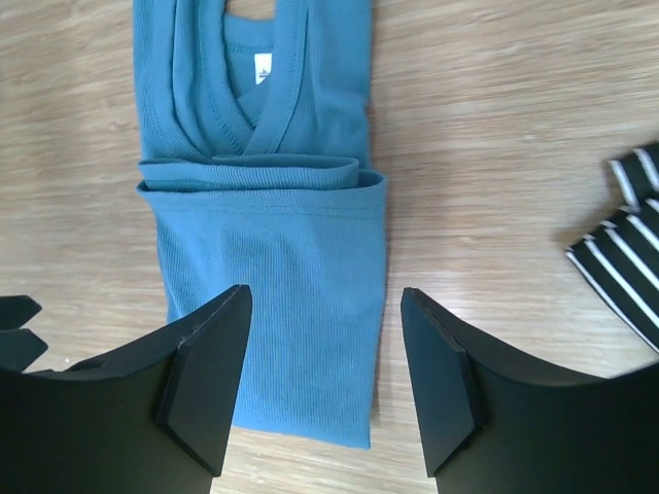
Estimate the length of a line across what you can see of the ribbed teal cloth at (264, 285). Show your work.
True size ≈ 23.5 cm
Edges: (257, 22), (269, 430)
Size in pixels = √((269 − 257)² + (430 − 22)²) = 408 px
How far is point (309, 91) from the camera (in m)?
0.211
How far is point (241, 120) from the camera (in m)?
0.232
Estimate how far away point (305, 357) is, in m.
0.233
